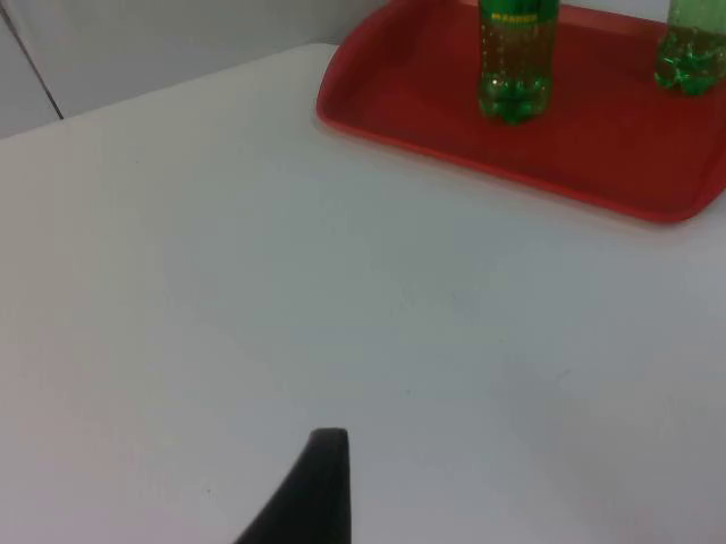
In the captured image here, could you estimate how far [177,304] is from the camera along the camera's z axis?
20.86 inches

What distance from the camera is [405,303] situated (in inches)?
19.94

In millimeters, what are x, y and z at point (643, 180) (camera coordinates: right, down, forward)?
(219, -82, 557)

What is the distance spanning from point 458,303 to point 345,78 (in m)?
0.278

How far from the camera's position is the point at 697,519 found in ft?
1.269

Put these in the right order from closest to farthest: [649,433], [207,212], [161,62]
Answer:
[649,433], [207,212], [161,62]

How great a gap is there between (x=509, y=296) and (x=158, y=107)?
1.366ft

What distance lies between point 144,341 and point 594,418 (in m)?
0.315

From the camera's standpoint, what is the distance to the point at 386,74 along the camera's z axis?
2.269 feet

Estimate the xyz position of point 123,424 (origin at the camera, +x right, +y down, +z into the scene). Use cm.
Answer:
(-16.2, 9.3, 46.6)

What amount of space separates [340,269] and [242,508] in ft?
0.636

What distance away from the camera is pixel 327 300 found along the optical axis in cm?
51.6

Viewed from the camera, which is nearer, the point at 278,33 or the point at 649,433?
the point at 649,433

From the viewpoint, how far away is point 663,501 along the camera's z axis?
15.56 inches

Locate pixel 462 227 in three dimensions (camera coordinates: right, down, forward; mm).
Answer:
(75, -45, 550)

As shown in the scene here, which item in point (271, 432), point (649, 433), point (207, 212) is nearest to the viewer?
point (649, 433)

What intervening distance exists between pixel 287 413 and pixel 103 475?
0.395 feet

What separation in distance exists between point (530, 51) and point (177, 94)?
1.168 ft

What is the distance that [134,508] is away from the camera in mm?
427

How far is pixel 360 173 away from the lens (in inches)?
23.79

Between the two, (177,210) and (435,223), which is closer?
(435,223)

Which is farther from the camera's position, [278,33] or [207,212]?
[278,33]

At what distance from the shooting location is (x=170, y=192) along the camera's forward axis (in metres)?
0.616
